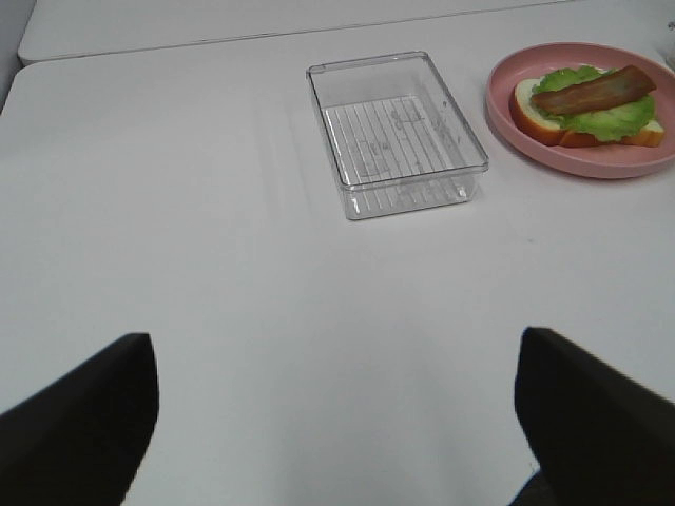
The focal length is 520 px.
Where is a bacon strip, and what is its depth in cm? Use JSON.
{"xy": [627, 84], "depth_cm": 52.0}
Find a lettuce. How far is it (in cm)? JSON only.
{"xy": [624, 120], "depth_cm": 51.9}
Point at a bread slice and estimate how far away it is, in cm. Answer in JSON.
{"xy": [544, 131], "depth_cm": 52.2}
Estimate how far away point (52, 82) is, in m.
0.624
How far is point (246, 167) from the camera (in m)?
0.525
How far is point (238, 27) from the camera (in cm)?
70.3
